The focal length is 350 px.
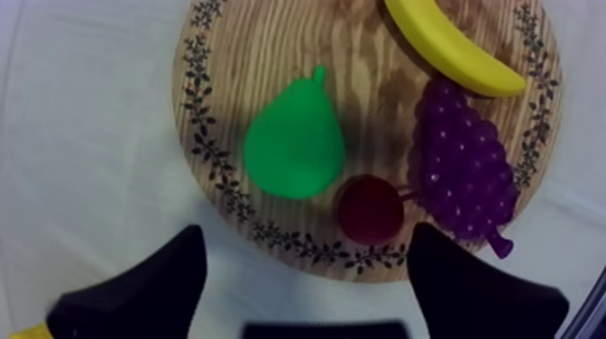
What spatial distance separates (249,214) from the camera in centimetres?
28.5

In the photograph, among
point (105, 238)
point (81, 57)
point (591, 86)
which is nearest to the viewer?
point (591, 86)

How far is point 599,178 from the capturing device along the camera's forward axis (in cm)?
25.4

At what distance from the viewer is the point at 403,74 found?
25.8 centimetres

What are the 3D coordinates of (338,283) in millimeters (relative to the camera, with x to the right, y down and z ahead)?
(33, 101, 304)

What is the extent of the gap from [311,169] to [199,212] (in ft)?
0.418

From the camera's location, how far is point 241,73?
265 millimetres

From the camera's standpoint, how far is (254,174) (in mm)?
234

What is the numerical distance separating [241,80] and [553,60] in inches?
10.50

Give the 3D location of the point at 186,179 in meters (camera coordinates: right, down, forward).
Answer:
(-0.102, 0.007, 0.295)

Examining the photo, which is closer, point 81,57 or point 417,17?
point 417,17

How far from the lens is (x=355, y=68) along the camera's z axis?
0.858 ft

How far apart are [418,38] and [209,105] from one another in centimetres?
16.7

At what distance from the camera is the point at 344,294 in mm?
306

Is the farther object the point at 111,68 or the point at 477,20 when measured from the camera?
the point at 111,68

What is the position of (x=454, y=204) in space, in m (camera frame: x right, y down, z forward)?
(0.109, 0.023, 0.233)

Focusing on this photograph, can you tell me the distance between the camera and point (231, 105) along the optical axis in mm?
269

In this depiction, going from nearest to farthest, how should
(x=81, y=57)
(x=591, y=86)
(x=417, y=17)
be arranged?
(x=417, y=17), (x=591, y=86), (x=81, y=57)

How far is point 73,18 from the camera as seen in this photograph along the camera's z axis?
10.63 inches

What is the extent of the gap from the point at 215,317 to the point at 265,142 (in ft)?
0.672

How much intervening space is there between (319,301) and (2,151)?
0.414 metres

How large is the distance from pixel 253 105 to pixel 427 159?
0.455 ft
